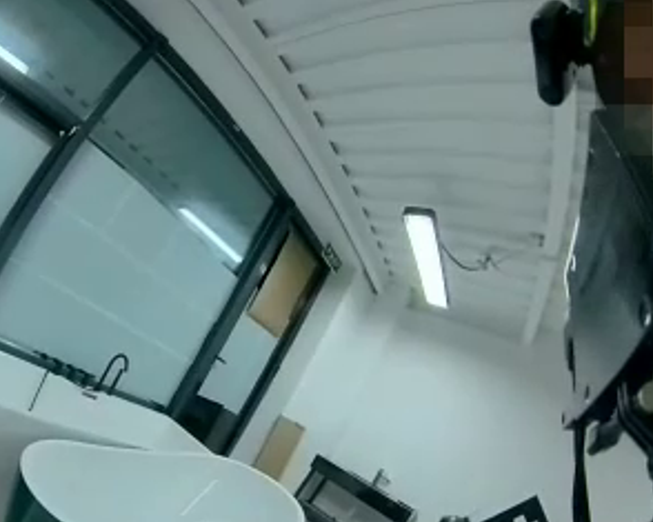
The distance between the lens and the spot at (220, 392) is 2.59 m.
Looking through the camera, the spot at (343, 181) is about 2.88 m away.
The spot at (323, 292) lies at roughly 3.49 m from the camera.
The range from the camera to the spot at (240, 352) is 2.73 m.
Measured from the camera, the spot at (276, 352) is 3.14 m away.
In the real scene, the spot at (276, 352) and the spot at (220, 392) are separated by 0.72 m, point to point.
